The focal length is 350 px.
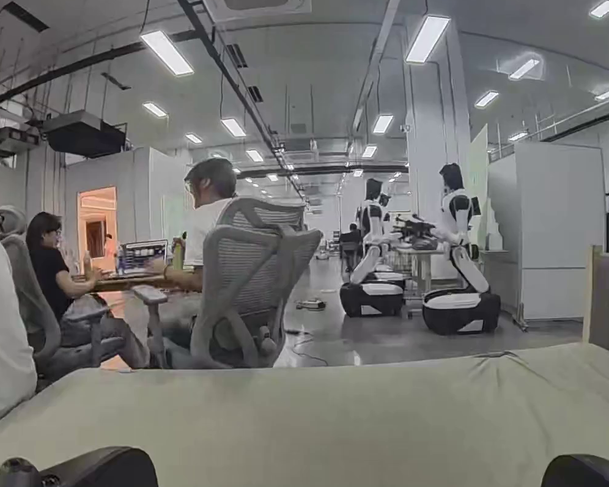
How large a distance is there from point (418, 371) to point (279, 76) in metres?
7.648

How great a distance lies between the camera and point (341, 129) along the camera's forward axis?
8.524m

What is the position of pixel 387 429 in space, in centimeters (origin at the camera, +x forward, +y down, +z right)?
(66.0, 40.0, 17.2)

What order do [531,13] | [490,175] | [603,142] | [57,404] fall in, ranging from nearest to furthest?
[57,404], [490,175], [531,13], [603,142]

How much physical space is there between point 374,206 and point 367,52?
451.9 centimetres

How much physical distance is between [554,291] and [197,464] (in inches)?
129.70

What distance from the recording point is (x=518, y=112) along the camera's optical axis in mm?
6562

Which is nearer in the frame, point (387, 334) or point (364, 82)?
point (387, 334)

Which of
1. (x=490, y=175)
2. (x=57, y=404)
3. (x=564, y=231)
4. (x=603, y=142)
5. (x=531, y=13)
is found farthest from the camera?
(x=603, y=142)

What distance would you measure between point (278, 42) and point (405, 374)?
7.056 metres

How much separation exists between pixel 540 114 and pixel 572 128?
870mm

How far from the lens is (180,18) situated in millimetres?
4260

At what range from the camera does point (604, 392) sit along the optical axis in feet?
2.006

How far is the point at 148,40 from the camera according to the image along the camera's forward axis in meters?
3.512

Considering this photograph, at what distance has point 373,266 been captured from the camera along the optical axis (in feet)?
12.571

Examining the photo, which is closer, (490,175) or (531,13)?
(490,175)

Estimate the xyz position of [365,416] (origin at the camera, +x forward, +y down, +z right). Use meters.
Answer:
(0.733, 0.402, 0.136)

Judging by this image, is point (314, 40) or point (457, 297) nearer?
point (457, 297)

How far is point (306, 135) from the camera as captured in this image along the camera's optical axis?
8.664 meters

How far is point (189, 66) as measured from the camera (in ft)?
14.229

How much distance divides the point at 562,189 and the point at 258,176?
20.994ft

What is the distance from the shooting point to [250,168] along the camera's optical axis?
829.3 centimetres

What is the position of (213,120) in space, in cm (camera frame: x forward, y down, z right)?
(788.8, -293.1, -218.2)
